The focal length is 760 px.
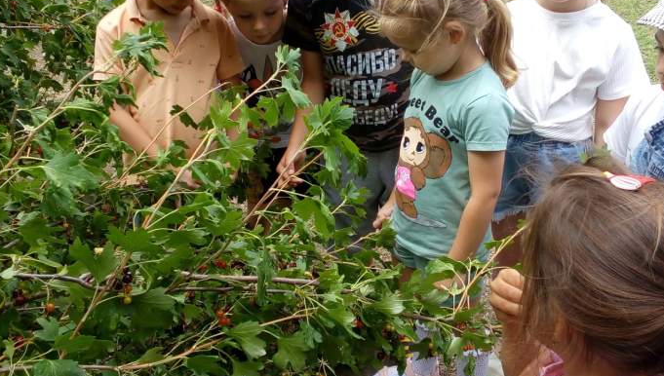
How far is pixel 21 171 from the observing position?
144 cm

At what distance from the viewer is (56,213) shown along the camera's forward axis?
1212mm

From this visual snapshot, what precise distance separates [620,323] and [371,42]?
1.51m

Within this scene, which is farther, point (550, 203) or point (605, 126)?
point (605, 126)

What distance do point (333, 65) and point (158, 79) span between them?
1.89 feet

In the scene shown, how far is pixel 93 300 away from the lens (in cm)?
107

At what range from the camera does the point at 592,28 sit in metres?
2.40

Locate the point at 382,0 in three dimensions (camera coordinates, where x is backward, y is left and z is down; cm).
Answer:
(-220, -15, -55)

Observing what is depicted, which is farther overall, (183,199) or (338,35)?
(338,35)

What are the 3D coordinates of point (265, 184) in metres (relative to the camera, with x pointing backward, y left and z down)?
(-2.76, 0.24, -0.01)

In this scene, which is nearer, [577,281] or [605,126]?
[577,281]

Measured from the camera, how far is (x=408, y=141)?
2.33 metres

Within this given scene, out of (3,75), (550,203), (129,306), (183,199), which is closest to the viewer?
(129,306)

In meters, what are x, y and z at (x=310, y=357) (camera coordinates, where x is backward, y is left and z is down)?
(-1.48, 0.04, 0.33)

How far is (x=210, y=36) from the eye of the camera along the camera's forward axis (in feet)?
8.30

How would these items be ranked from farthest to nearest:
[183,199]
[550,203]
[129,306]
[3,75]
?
[3,75] > [183,199] > [550,203] > [129,306]

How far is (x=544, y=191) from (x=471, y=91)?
77 centimetres

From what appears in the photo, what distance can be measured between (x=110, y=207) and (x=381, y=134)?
46.7 inches

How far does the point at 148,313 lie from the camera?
1.11 metres

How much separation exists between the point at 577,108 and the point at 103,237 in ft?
5.04

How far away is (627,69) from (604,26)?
0.52 ft

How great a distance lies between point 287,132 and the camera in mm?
2769

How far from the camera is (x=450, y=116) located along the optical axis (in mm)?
2148
